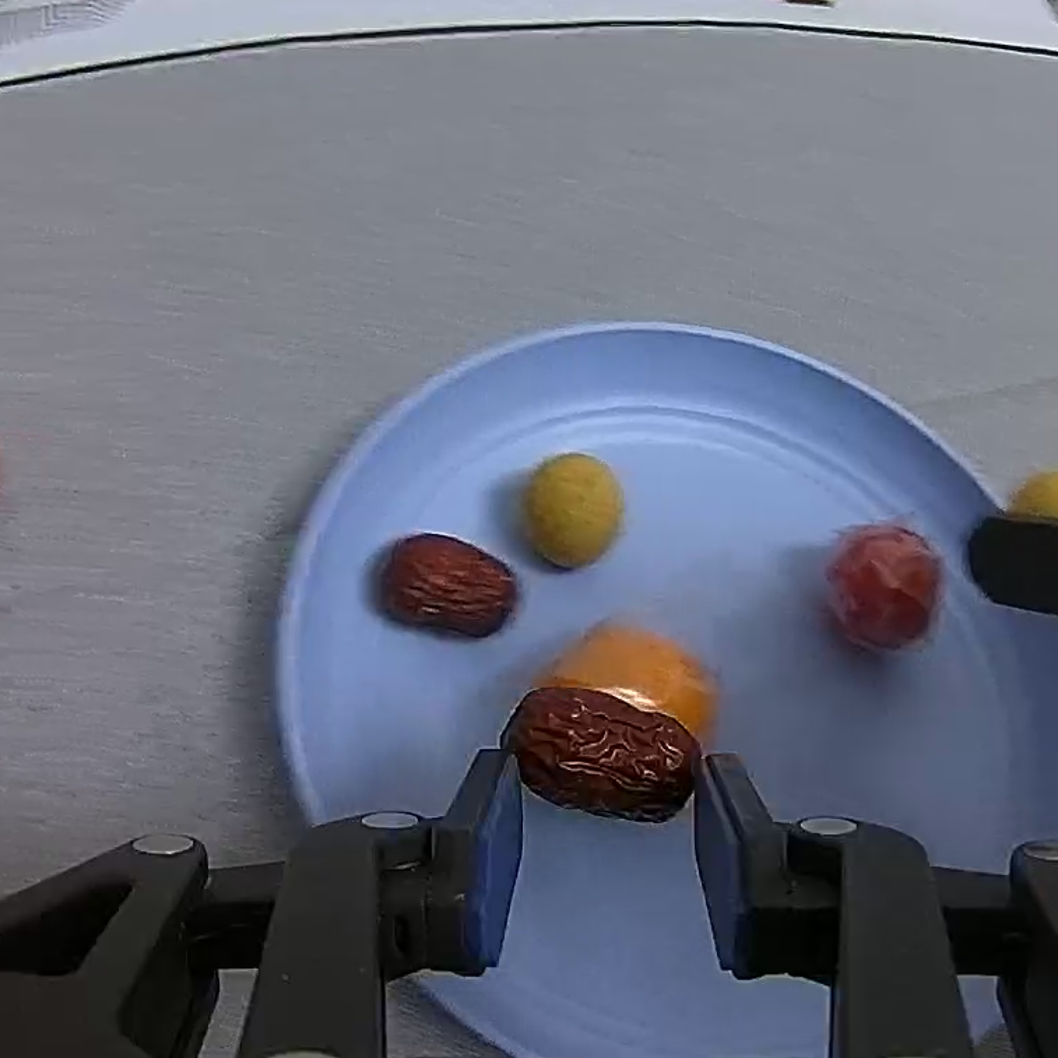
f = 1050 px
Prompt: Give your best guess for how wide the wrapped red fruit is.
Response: Looks like 3.1 cm.

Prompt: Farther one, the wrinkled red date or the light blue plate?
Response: the light blue plate

